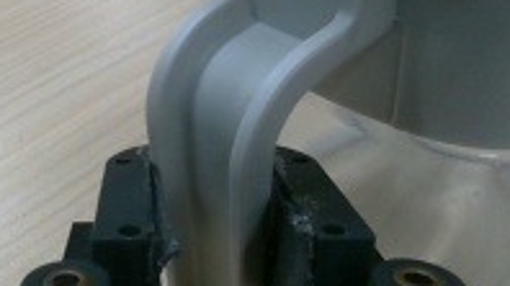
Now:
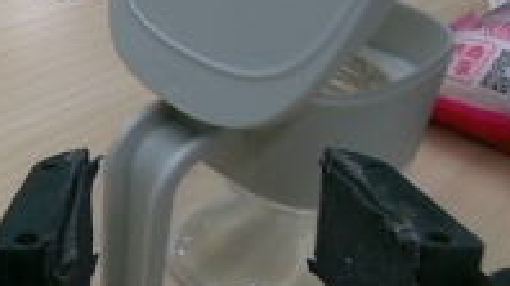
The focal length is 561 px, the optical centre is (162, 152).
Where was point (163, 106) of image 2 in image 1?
moved
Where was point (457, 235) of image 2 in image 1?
on the gripper
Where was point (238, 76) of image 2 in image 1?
moved
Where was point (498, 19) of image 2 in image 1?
out of view
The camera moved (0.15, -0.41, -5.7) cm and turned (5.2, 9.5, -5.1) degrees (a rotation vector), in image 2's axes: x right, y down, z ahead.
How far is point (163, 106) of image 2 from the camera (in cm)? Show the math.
In image 1: it moved, so can't triangulate
Depth ≈ 15.0 cm
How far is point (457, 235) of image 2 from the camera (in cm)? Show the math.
In image 1: it moves with the camera, so can't triangulate
Depth ≈ 7.2 cm
